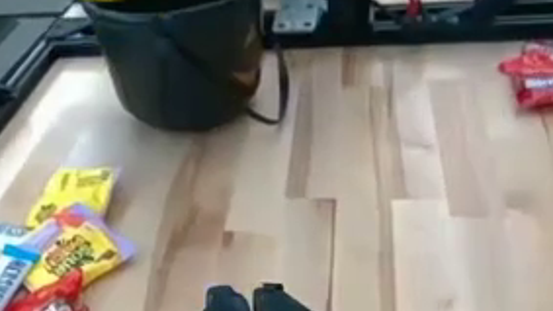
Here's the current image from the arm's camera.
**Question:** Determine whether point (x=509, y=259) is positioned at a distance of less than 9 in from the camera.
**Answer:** no

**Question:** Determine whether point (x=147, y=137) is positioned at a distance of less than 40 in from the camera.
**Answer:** yes

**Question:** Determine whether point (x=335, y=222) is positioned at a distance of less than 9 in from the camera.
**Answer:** no

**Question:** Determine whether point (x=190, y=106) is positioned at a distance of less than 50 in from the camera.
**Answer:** yes

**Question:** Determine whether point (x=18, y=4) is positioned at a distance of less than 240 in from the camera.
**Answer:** yes

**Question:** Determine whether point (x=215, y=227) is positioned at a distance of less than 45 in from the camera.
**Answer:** yes

